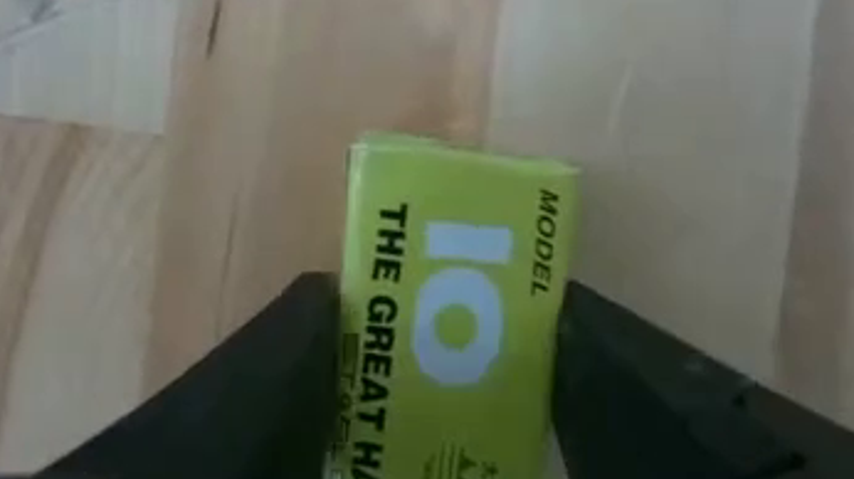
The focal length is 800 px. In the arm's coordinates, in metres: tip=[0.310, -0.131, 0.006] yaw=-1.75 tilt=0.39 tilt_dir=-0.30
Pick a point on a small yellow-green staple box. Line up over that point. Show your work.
Small yellow-green staple box: at (457, 349)
Going straight down, the gripper lands at: (441, 312)
Offset right in the picture ≈ 0.000 m
Offset up in the picture ≈ -0.002 m
Picture right, in the arm's axes = (cos(yaw), sin(yaw)) = (cos(-1.75), sin(-1.75)) = (-0.178, -0.984)
Picture up, in the arm's axes = (-sin(yaw), cos(yaw)) = (0.984, -0.178)
Move = offset right × picture right + offset up × picture up = 0.000 × (-0.178, -0.984) + (-0.002) × (0.984, -0.178) = (-0.002, 0.000) m
Target = tip + move = (0.310, -0.131) + (-0.002, 0.000) = (0.308, -0.131) m
Distance to move = √((-0.002)² + 0.000²) = 0.002 m
Lined up to begin with (within 0.02 m)? 0.002 < 0.02, so yes
